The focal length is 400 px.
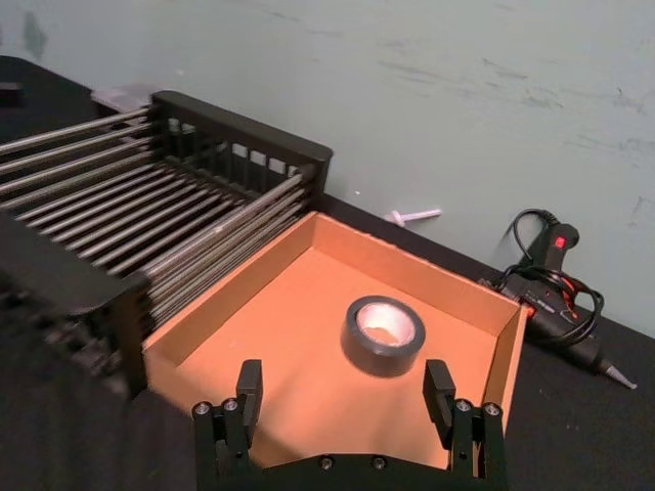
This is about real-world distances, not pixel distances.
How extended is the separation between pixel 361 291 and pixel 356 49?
24.5cm

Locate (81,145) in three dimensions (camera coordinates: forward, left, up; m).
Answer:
(0.366, 0.228, 0.097)

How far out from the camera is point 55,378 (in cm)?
24.5

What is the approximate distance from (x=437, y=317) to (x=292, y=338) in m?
0.129

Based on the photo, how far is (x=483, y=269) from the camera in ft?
1.368

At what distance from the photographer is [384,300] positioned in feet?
1.028

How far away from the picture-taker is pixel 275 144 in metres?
0.376

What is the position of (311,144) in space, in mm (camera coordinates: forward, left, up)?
(382, 17, 102)

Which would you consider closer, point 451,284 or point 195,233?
point 451,284

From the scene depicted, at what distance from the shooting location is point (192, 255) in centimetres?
25.1

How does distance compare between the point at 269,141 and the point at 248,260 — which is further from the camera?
the point at 269,141

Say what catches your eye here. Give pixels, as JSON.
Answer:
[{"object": "roll", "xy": [383, 333]}]

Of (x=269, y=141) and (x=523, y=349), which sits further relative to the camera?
(x=269, y=141)

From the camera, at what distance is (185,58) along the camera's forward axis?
0.530m

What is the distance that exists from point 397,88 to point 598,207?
21.7cm

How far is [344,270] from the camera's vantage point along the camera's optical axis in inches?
14.86

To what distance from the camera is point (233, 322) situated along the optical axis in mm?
304

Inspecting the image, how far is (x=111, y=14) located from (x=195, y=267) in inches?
20.44
